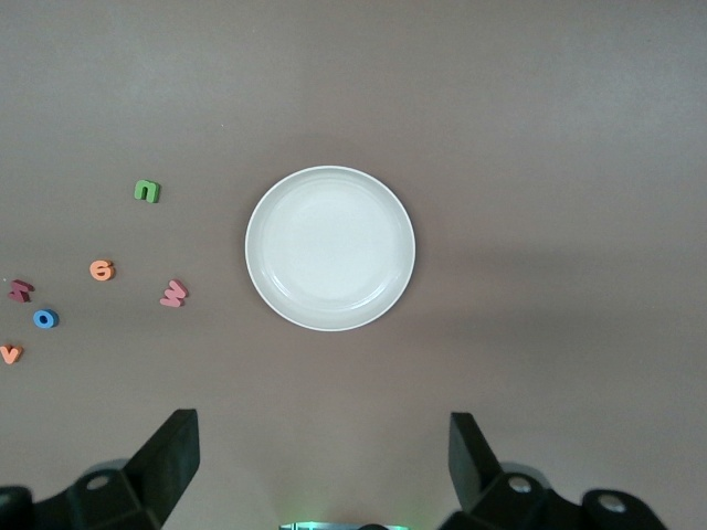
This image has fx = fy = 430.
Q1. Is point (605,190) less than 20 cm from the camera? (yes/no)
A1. No

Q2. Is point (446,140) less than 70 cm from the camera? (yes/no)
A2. Yes

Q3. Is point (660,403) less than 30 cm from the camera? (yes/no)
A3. No

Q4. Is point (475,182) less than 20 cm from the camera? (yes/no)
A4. No

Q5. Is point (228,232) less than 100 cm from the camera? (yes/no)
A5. Yes

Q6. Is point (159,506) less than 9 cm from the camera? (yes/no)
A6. No

